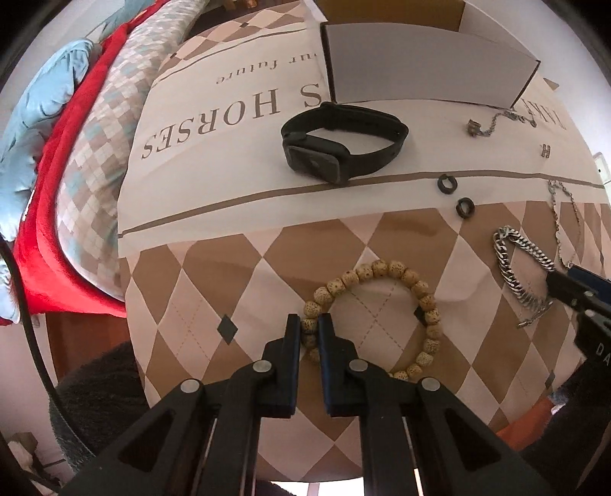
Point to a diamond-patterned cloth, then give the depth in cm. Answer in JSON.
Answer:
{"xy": [214, 282], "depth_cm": 14.1}

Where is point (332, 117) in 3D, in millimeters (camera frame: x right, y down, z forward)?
(16, -91, 131)

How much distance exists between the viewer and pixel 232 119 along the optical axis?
0.526 feet

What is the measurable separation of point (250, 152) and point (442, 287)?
6.07 inches

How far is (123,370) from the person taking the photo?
0.530 feet

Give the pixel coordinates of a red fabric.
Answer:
[47,200]

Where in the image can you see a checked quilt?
(111, 114)

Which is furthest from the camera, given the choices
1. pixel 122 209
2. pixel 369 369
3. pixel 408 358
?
pixel 122 209

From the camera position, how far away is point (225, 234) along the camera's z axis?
0.475 ft

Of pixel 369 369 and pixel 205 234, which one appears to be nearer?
pixel 369 369

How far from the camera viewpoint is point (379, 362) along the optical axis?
4.69 inches

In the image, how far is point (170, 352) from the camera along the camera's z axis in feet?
0.461

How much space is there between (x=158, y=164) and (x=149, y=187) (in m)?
0.023

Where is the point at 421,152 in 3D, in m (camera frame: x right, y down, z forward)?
(0.076, -0.071, 0.132)

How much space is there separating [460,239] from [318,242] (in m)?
0.089

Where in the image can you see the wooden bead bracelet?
[397,267]

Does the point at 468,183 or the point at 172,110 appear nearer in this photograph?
the point at 468,183

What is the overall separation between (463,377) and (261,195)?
0.176m

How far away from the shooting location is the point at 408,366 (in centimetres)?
11.6

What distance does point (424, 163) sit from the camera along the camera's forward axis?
131 mm

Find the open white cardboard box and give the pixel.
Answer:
(416,64)

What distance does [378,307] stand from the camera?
0.124 m

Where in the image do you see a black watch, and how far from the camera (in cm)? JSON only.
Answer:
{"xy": [336, 149], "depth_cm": 11.1}
